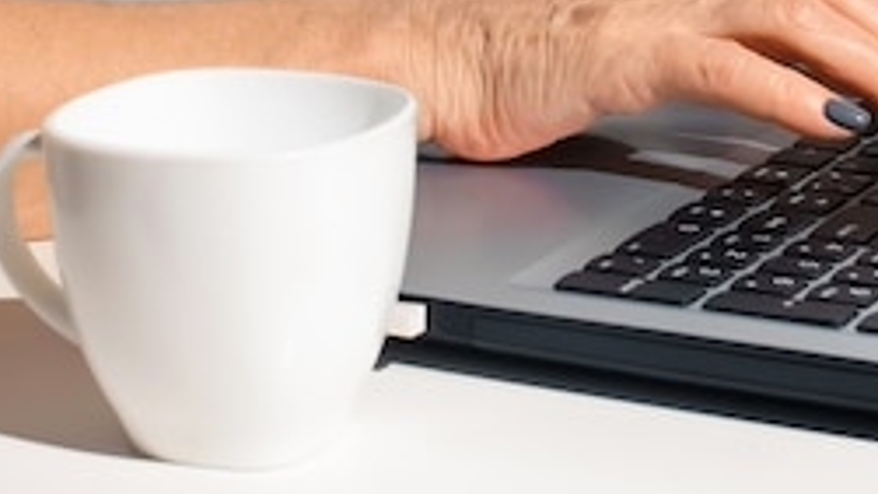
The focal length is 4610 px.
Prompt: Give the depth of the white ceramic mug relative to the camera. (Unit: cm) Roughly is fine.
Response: 120

